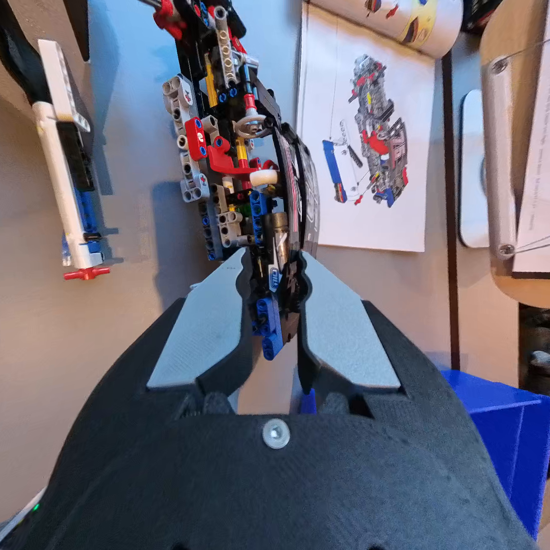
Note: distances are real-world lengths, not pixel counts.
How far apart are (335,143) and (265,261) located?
19.6 centimetres

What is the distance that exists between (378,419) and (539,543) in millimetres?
555

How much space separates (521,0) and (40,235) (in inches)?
19.43

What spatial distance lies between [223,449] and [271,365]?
21.6 cm

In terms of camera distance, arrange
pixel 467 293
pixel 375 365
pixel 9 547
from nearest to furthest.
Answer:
1. pixel 375 365
2. pixel 9 547
3. pixel 467 293

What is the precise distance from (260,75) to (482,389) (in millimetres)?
431

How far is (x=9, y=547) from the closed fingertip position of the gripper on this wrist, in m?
0.31

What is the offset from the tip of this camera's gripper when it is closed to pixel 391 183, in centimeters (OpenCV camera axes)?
(14.7, -10.2, 13.9)

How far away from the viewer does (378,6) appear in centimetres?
24.0

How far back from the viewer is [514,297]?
0.924 feet

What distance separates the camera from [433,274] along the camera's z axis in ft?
1.09

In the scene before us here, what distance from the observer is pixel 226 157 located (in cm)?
14.8

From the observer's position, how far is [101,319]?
0.20m

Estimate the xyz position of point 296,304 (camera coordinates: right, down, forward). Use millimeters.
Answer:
(14, 19, 150)

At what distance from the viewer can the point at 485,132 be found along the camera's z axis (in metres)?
0.26

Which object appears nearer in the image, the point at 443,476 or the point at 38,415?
the point at 443,476

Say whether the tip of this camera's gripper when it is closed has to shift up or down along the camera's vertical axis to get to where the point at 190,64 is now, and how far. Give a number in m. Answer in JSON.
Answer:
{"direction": "up", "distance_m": 0.120}

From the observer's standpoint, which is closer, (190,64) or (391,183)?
(190,64)

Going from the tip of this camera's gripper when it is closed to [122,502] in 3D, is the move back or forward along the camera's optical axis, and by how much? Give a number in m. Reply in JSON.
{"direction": "back", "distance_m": 0.112}

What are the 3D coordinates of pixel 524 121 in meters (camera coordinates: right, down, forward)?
(0.265, -0.163, 0.245)

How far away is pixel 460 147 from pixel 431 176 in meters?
0.07

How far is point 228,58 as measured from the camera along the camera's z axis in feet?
0.46

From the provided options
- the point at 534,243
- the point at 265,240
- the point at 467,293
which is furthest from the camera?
the point at 467,293

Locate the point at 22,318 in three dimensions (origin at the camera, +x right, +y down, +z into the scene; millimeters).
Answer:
(-195, 33, 179)

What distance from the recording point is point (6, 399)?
0.18 metres

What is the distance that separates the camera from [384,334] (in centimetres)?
7.9
